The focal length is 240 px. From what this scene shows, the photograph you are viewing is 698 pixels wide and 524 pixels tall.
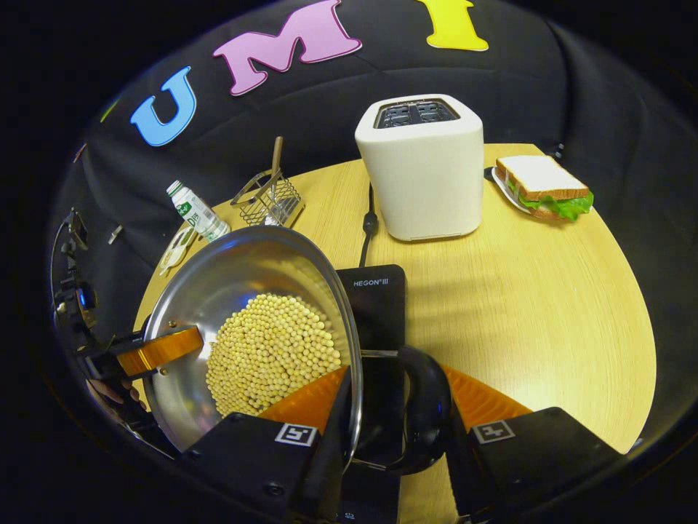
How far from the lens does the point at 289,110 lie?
49.6 centimetres

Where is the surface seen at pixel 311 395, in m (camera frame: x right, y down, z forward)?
(-0.022, 0.074, 0.098)

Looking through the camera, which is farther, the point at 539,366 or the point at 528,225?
the point at 528,225

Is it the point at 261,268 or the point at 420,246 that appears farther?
the point at 420,246

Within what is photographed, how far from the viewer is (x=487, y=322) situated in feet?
0.615

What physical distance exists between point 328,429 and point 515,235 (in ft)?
0.948

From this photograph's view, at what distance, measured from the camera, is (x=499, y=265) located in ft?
0.716

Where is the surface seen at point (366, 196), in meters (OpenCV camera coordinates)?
(0.027, -0.132, 0.400)

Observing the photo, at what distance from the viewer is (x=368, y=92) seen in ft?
1.459

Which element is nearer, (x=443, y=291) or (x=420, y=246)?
(x=443, y=291)

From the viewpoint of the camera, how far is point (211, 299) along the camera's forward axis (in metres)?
0.230

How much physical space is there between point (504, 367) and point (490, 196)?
0.872ft

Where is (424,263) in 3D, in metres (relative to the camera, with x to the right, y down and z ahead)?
(0.088, 0.001, 0.262)

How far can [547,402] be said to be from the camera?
0.109 metres

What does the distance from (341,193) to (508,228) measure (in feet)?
1.007

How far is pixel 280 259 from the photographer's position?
0.203 meters

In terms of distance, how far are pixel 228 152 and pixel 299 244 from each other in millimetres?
684

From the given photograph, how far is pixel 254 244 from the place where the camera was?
0.205 meters

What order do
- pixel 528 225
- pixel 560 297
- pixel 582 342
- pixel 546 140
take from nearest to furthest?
pixel 582 342 → pixel 560 297 → pixel 528 225 → pixel 546 140

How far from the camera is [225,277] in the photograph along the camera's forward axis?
0.228 m

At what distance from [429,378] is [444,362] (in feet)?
0.328

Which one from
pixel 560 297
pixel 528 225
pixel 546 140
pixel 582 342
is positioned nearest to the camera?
pixel 582 342

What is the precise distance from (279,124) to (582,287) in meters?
0.757
